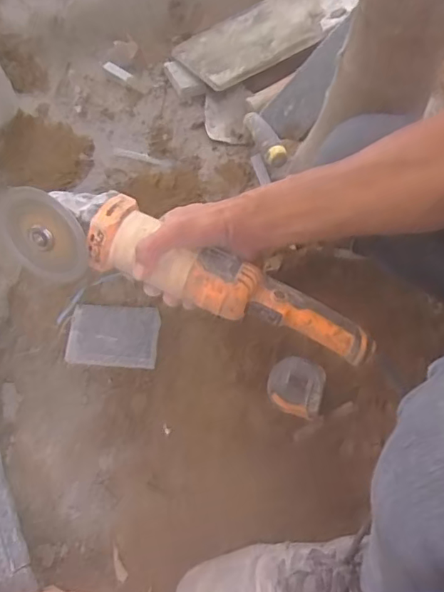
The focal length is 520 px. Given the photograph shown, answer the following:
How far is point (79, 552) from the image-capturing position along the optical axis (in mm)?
604

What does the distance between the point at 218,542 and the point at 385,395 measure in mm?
279

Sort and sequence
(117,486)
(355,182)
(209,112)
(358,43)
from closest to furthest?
(355,182), (358,43), (117,486), (209,112)

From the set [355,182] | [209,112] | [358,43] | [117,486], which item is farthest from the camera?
[209,112]

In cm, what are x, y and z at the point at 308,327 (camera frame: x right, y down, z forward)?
(8.5, 3.1, 51.7)

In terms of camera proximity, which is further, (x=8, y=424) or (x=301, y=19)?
(x=301, y=19)

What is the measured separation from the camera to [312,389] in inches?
25.66

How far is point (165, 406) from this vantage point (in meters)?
0.690

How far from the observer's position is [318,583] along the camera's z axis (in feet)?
1.704

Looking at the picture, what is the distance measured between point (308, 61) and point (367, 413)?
55.7 cm

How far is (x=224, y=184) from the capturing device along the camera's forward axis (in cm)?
77.9

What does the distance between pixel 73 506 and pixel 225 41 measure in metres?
0.767

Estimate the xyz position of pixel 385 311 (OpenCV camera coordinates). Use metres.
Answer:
(0.228, 0.022, 0.733)

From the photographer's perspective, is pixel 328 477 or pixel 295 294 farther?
pixel 328 477

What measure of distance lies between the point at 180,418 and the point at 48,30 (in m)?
0.771

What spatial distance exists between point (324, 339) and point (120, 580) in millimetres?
367

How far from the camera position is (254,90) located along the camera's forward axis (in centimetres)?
87.4

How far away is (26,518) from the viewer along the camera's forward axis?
624 millimetres

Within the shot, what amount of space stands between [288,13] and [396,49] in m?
0.510

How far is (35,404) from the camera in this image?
27.07 inches

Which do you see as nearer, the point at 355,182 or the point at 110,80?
the point at 355,182

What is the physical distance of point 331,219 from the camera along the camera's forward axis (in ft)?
1.545

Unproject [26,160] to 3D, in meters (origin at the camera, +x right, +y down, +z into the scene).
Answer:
(-0.327, -0.226, 0.846)
